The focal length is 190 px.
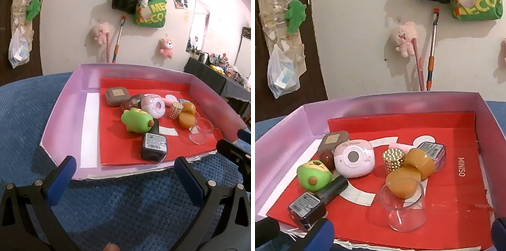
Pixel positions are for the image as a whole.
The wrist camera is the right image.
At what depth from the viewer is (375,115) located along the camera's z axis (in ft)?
1.046

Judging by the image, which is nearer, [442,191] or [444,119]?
[442,191]

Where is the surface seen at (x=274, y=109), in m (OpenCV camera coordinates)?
(-0.615, -0.120, 0.989)

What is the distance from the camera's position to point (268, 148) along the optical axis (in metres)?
0.265

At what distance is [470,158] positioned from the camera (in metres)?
0.220

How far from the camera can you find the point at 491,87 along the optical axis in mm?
1184

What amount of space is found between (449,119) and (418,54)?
1.062m

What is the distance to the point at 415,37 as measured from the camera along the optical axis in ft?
3.688

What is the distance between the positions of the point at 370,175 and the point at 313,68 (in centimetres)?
134.7

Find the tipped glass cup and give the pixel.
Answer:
(404, 205)

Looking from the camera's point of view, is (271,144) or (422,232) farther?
(271,144)

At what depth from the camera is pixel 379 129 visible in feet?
1.059

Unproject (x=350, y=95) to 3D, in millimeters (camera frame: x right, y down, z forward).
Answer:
(-248, -247, 1531)

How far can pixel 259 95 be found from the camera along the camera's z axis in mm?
877

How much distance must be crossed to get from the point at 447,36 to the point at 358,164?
120.1cm

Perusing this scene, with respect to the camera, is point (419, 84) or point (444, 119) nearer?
point (444, 119)

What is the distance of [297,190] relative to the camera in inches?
9.10

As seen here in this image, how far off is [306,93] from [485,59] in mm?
1250
